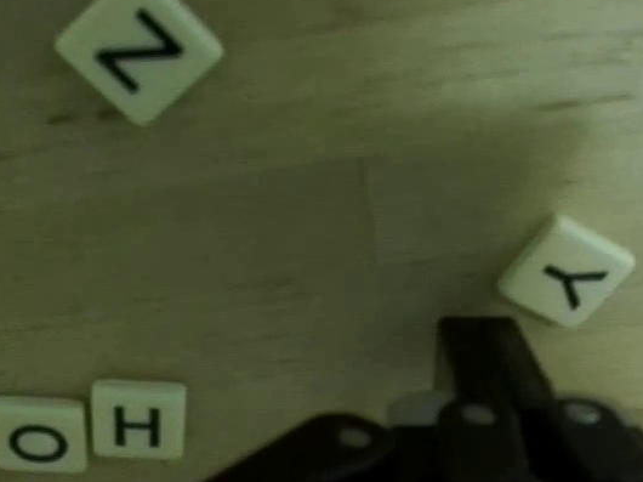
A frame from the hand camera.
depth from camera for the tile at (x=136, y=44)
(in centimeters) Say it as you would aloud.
thirteen centimetres
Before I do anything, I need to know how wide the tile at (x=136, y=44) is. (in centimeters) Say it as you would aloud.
two centimetres
